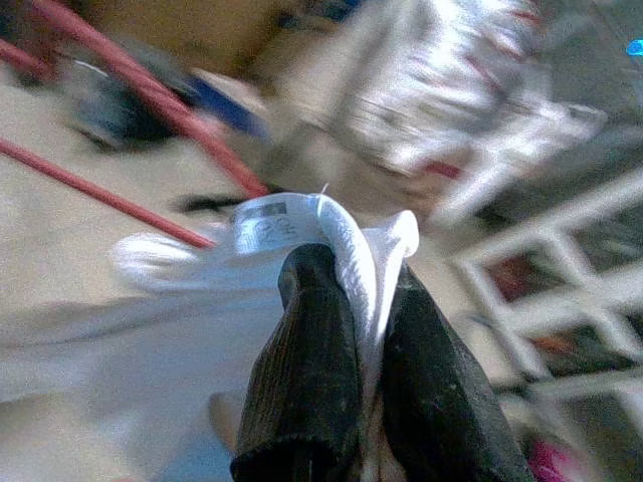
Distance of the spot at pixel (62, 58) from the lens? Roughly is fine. 91 centimetres.
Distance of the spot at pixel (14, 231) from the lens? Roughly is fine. 81 centimetres.
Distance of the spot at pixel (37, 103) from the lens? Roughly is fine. 93 centimetres.
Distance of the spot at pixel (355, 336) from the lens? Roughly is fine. 7 centimetres.
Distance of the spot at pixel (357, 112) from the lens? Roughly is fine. 80 centimetres.
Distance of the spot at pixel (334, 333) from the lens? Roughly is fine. 6 centimetres.
